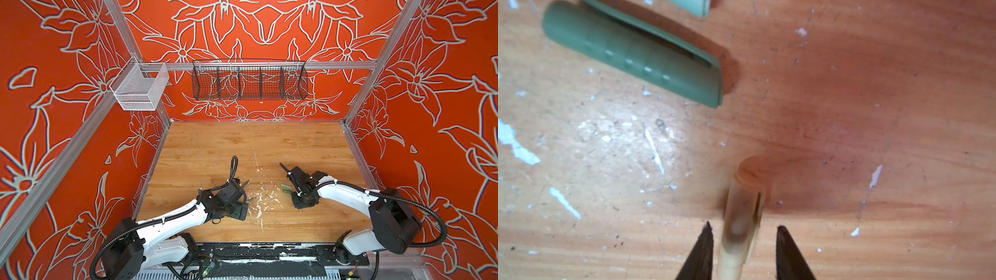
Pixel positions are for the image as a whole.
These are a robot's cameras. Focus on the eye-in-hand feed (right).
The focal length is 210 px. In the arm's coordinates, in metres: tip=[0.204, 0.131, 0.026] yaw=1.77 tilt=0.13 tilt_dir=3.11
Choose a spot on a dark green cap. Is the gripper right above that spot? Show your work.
Dark green cap: pixel (632, 54)
Going straight down, the gripper lands at: (741, 214)
Gap right in the image: about -0.035 m
Gap up in the image: about 0.073 m
Image right, in the arm's axes = (cos(yaw), sin(yaw)) = (cos(1.77), sin(1.77)) = (-0.198, 0.980)
Image up, in the arm's axes = (-sin(yaw), cos(yaw)) = (-0.980, -0.198)
Move = gap right * image right + gap up * image up = -0.035 * (-0.198, 0.980) + 0.073 * (-0.980, -0.198) = (-0.065, -0.049) m
New position = tip + move = (0.204, 0.131) + (-0.065, -0.049) = (0.139, 0.082) m
Length of the move = sqrt((-0.065)^2 + (-0.049)^2) = 0.081 m
Lined up (within 0.02 m)? 0.081 >= 0.02, so no
